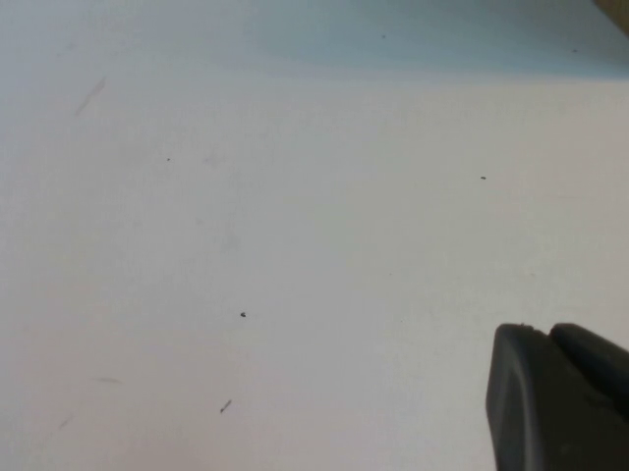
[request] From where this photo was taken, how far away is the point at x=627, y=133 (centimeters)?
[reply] approx. 32.8 centimeters
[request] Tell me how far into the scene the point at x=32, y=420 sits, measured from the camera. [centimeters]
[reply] approx. 26.5 centimeters
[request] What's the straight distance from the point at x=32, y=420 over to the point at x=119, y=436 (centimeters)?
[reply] approx. 4.1 centimeters
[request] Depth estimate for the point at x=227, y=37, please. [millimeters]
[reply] approx. 424 millimeters
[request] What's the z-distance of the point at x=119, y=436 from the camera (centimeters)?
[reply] approx. 25.8 centimeters
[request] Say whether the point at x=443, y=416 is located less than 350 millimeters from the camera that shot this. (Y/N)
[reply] Y
